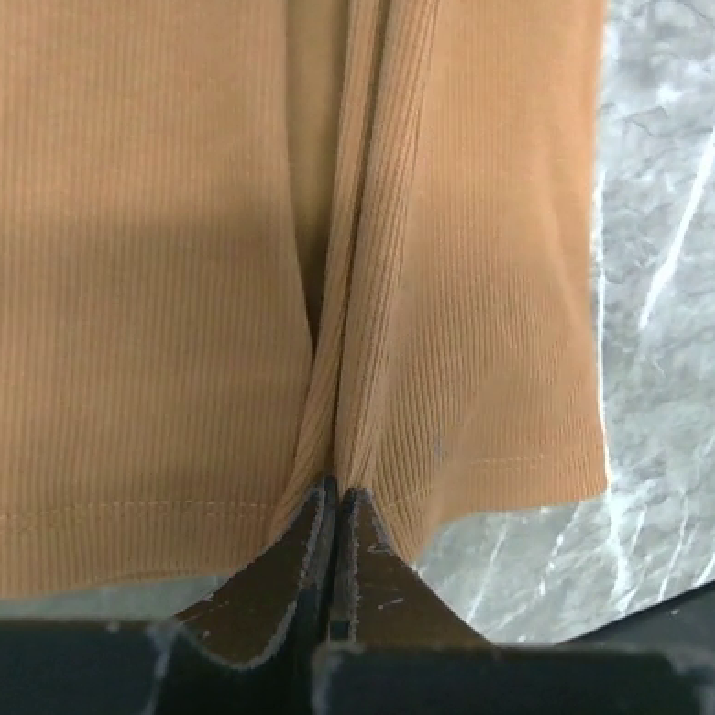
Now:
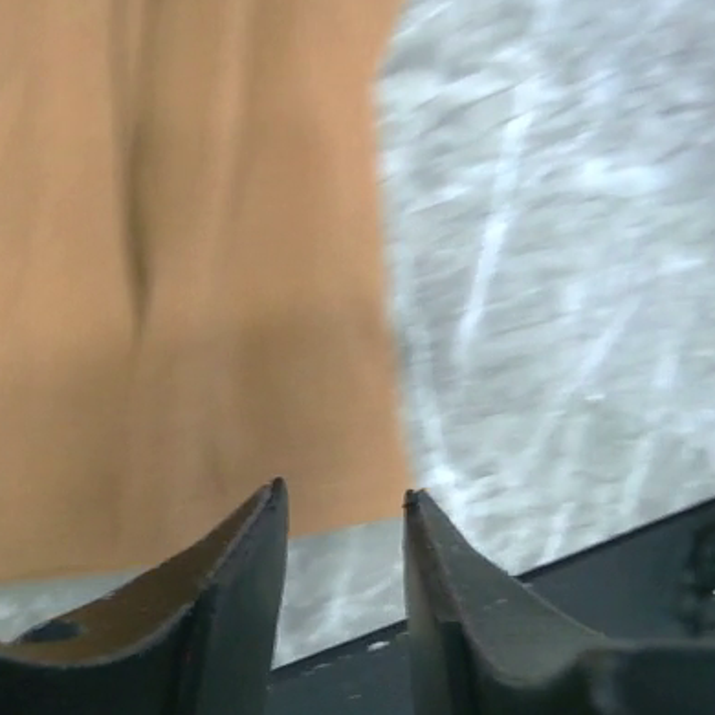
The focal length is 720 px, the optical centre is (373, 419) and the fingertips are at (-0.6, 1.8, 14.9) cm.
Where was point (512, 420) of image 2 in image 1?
[689, 409]
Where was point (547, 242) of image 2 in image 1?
out of view
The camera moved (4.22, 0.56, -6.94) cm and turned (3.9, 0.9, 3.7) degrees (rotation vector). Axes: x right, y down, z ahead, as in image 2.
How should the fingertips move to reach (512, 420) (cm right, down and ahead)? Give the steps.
In image 1: (689, 409)
Lens distortion: small
With the camera's turn undone = (689, 409) rotated by (-3.9, -0.9, -3.7) degrees = (676, 438)
Disparity in x = 676 − 512 = 164 px
Pixels from centre = 676 − 373 = 303 px
Depth = (focal length × move right − pixels from centre × move ahead) ÷ disparity = (720 × 4.22 − 303 × (-6.94)) ÷ 164 = (3038.4 − (-2102.82)) ÷ 164 = 5141.22 ÷ 164 = 31.3 cm
Right of the camera = (x − centre x) × depth ÷ focal length = (512 − 373) × 31.3 ÷ 720 = 6.0 cm
Down from the camera = (y − centre y) × depth ÷ focal length = (420 − 419) × 31.3 ÷ 720 = 0.0 cm
Offset = (right, down, depth) − fingertips = (6.0, 0.0, 31.3) − (-0.6, 1.8, 14.9) = (6.6, -1.8, 16.4) cm
Between the fingers? no
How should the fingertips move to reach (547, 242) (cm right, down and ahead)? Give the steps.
In image 1: out of view, so can't triangulate
Depth ≈ 30.4 cm
Right of the camera = (x − centre x) × depth ÷ focal length = (547 − 373) × 30.4 ÷ 720 = 7.3 cm
Down from the camera = (y − centre y) × depth ÷ focal length = (242 − 419) × 30.4 ÷ 720 = -7.5 cm
Offset = (right, down, depth) − fingertips = (7.3, -7.5, 30.4) − (-0.6, 1.8, 14.9) = (7.9, -9.3, 15.5) cm
Between the fingers? no
